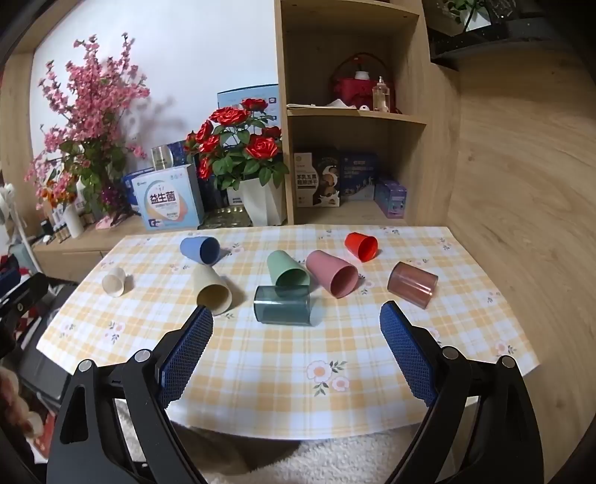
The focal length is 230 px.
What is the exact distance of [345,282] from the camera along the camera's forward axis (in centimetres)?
46.7

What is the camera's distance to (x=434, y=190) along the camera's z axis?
2.045ft

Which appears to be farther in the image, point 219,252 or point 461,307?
point 219,252

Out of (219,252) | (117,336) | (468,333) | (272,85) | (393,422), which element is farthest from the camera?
(272,85)

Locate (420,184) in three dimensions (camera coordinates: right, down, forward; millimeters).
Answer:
(396, -197, 629)

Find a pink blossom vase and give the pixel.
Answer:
(73, 219)

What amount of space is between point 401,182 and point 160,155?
0.96 meters

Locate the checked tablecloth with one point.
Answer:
(283, 357)

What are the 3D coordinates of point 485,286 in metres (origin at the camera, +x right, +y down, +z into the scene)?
(0.474, 0.096, 0.420)

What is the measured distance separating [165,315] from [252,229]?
38.9cm

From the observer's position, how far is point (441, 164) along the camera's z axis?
0.58 m

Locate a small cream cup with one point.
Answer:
(114, 281)

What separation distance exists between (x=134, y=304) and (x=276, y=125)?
77.0 cm

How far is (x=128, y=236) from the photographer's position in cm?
74.2

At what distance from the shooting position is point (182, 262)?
1.890 feet

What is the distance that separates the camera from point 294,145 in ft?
2.91

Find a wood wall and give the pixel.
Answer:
[522,185]

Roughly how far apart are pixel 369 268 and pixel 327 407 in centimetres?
33.8

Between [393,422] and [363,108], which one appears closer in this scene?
[393,422]

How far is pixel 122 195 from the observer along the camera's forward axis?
94.3 centimetres

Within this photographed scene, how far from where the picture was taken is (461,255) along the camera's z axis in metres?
0.54
